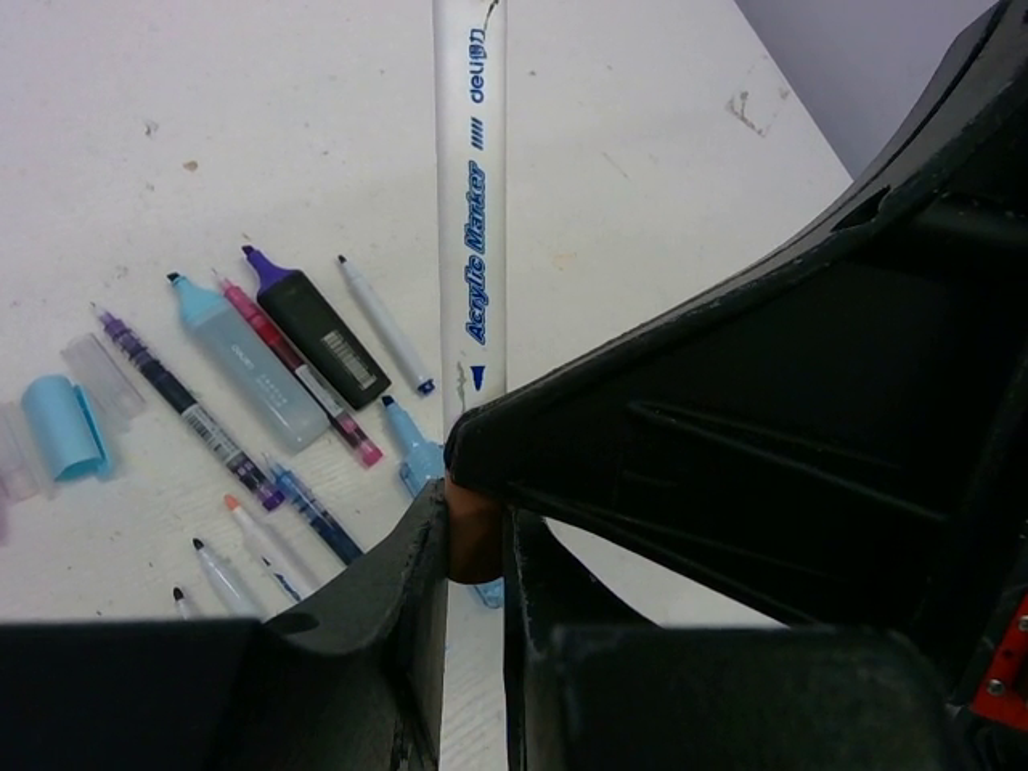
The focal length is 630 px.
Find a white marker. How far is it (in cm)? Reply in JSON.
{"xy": [469, 28], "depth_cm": 10.6}
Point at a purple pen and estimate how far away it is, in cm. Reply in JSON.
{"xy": [166, 384], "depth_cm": 27.4}
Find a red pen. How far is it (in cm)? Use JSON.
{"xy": [344, 424], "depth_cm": 30.0}
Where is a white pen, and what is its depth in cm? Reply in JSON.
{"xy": [402, 349], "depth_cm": 32.8}
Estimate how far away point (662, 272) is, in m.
0.435
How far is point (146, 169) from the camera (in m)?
0.311
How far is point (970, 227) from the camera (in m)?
0.078
